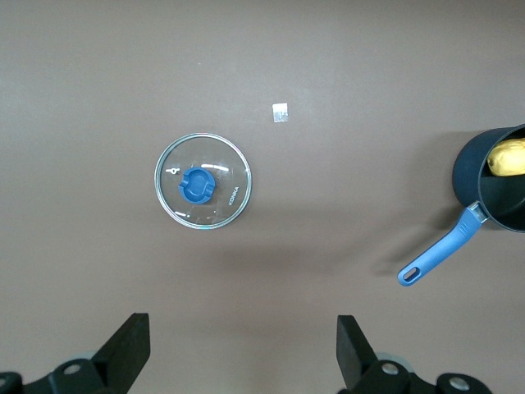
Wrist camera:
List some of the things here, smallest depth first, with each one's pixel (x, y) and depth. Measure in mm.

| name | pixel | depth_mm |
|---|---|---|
| yellow potato | [507, 158] | 495 |
| glass pot lid | [203, 180] | 526 |
| small white sticker | [280, 110] | 544 |
| blue saucepan | [485, 196] | 555 |

